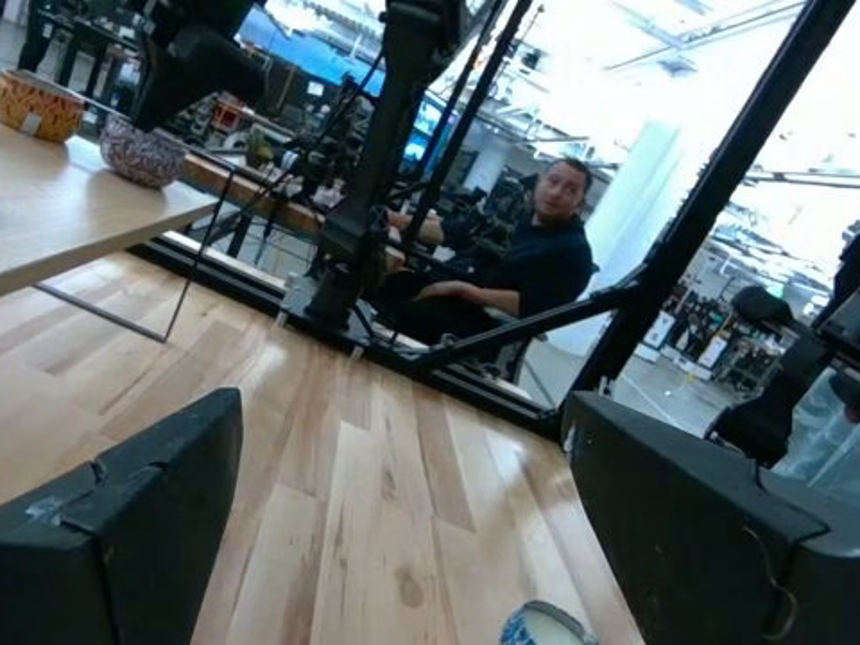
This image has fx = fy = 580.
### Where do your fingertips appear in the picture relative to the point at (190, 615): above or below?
Above.

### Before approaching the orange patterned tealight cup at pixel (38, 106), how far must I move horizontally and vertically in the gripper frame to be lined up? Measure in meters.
0.249 meters to the left, 0.064 meters up.

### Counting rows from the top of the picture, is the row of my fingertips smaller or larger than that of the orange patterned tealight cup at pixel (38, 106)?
Larger.

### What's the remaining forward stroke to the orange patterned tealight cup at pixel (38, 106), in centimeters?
Approx. 36.1 centimeters.

